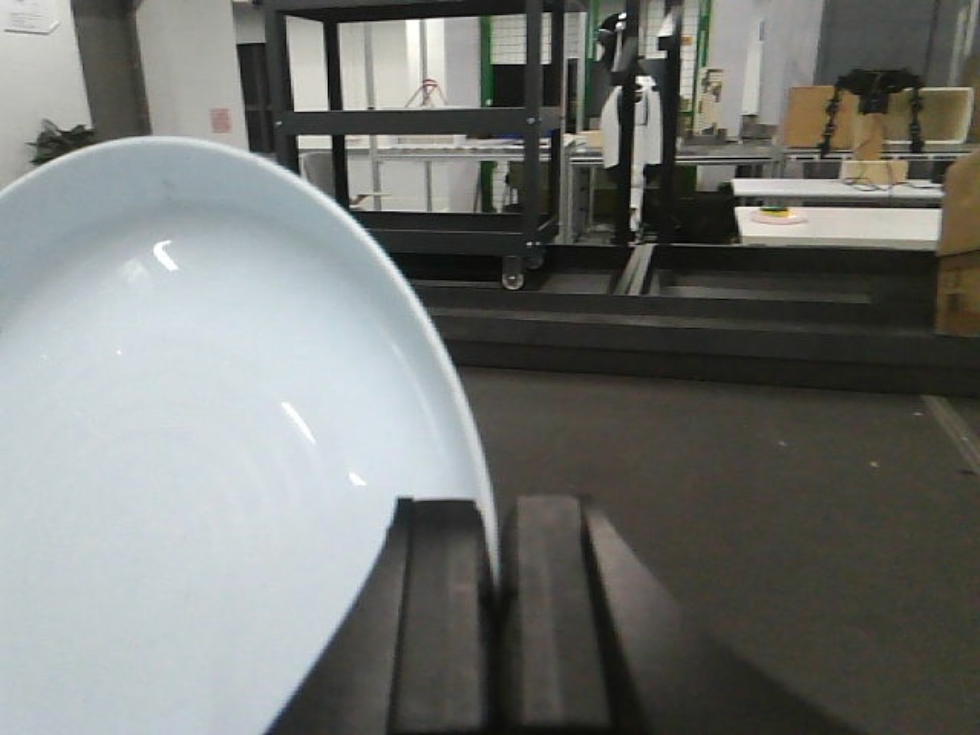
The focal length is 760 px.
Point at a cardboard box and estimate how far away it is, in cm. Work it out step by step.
Pixel: (960, 202)
Endpoints: (958, 160), (958, 253)
Size in pixels = 253 - 160 = 93 px
Physical size ≈ 13.0 cm
Depth = focal length * physical size / size in pixels = 760 * 13.0 / 93 = 106.2 cm
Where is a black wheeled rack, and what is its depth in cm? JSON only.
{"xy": [518, 238], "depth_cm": 170.4}
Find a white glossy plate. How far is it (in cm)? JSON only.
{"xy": [230, 386], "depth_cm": 17.5}
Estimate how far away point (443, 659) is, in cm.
7.7
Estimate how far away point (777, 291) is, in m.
1.618
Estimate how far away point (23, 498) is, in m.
0.181
